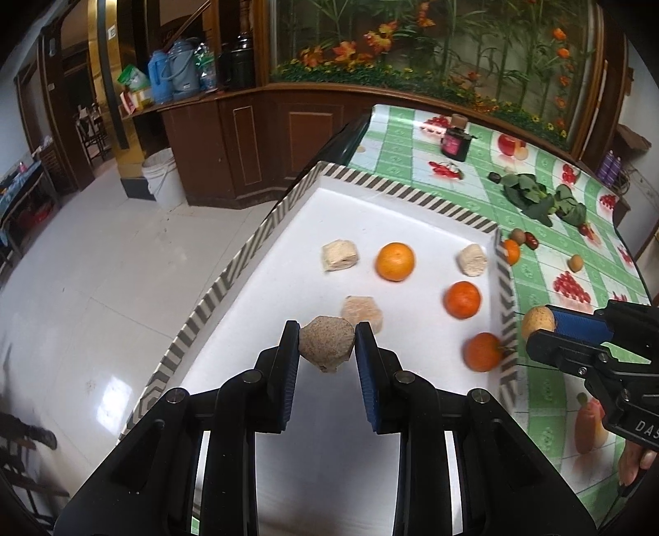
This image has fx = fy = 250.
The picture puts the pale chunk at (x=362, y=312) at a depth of 18.1 cm.
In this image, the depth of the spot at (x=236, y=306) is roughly 19.2 cm.
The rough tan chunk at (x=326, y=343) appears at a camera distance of 11.0 cm.
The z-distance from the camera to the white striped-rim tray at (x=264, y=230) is 20.5 cm.
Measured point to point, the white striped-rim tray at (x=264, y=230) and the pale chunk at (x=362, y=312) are 10.3 cm apart.
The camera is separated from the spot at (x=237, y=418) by 5.9 cm.
